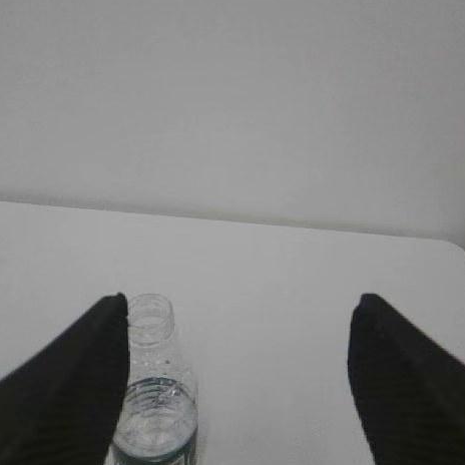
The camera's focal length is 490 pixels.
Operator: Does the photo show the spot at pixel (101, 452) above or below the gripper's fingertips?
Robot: Below.
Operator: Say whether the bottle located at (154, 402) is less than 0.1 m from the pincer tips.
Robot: No.
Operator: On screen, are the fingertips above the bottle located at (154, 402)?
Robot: Yes.
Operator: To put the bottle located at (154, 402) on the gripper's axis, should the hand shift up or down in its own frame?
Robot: Down.
